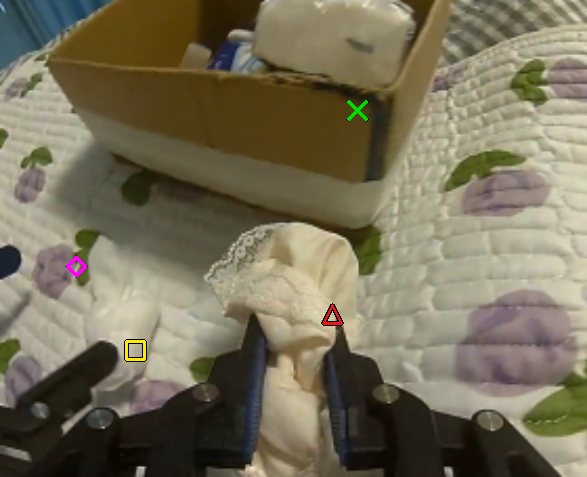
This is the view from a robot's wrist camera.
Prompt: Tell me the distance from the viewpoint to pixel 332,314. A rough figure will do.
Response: About 11 centimeters.

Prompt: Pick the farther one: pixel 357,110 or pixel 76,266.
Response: Pixel 76,266.

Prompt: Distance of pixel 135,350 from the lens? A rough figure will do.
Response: The depth is 16 centimeters.

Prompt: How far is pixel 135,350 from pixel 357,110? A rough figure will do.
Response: Roughly 15 centimeters.

